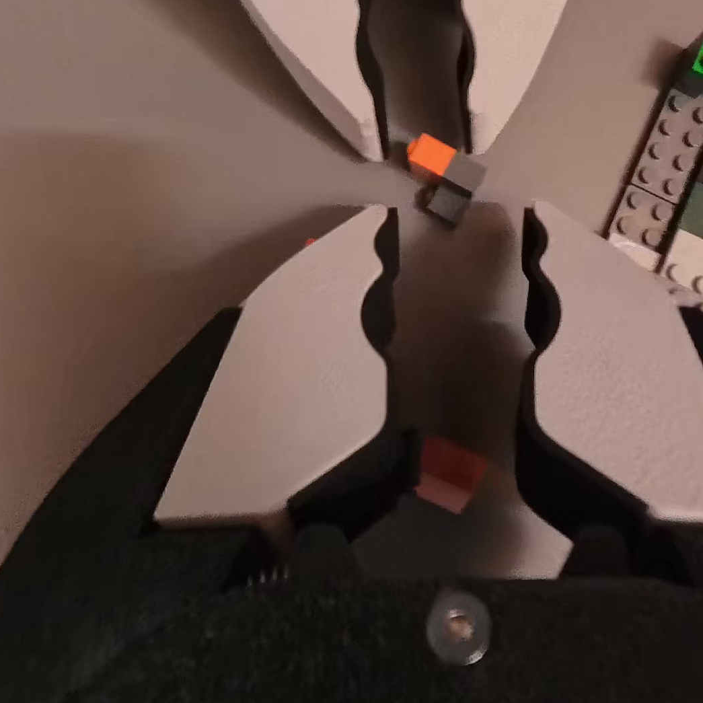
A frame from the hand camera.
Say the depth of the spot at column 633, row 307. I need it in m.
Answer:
The depth is 0.086 m.
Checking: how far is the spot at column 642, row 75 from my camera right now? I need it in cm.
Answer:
13.7 cm, roughly.
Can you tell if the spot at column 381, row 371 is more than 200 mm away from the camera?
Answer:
Nope
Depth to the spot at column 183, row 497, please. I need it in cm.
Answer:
Depth: 7.4 cm.
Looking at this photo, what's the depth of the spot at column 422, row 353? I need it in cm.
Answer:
The spot at column 422, row 353 sits about 15.3 cm away.
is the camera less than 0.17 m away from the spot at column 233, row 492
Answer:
Yep
